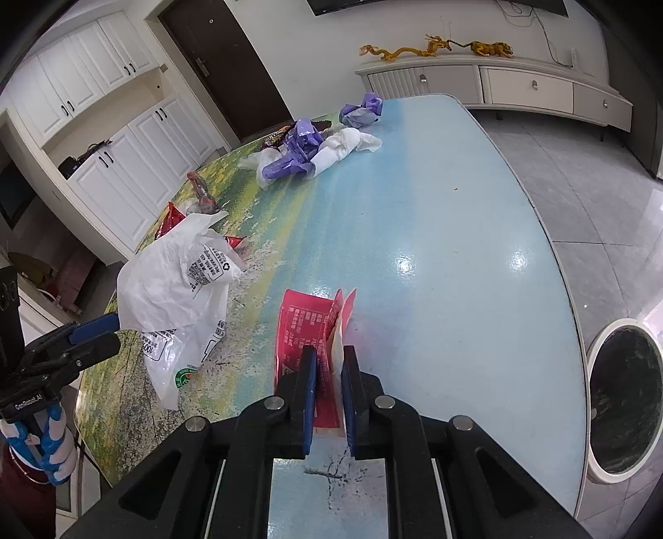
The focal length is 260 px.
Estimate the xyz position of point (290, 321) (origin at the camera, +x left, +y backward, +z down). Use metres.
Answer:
(0.020, -0.134, 0.018)

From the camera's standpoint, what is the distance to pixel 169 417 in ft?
0.504

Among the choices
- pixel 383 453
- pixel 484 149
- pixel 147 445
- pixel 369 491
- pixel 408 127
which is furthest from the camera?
pixel 408 127

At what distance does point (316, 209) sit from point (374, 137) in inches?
4.71

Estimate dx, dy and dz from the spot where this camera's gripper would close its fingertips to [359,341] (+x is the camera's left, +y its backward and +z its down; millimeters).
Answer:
(-17, -8, -8)

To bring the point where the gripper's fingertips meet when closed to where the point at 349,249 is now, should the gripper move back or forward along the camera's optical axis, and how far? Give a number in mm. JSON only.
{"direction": "forward", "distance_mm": 48}

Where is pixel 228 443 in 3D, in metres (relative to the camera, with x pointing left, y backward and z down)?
(0.031, -0.065, 0.048)

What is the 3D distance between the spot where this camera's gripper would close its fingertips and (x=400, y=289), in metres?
0.057

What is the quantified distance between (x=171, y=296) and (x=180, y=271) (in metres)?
0.017

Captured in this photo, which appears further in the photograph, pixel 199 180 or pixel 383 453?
pixel 199 180

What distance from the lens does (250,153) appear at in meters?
0.404

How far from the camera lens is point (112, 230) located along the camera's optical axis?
1358 millimetres

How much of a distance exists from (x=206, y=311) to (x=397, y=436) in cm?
14.1

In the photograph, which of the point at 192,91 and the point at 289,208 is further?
the point at 192,91

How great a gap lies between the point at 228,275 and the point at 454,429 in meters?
0.150

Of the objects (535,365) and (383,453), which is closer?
(383,453)

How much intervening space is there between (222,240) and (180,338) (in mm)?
72

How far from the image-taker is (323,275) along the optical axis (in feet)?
0.567

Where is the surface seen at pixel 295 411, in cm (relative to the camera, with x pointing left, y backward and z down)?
(1.1, -7.8, 4.1)

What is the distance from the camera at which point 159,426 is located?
5.98 inches

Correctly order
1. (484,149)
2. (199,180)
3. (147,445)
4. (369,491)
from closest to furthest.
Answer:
(369,491), (147,445), (484,149), (199,180)

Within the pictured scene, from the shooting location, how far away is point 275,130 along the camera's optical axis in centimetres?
203.1

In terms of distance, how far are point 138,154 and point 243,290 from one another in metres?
2.239

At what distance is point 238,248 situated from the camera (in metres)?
0.232

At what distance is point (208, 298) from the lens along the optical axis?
15.6 centimetres

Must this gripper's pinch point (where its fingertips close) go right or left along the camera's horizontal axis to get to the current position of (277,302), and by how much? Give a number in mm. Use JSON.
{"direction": "left", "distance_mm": 36}

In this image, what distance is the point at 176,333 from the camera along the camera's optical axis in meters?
0.149
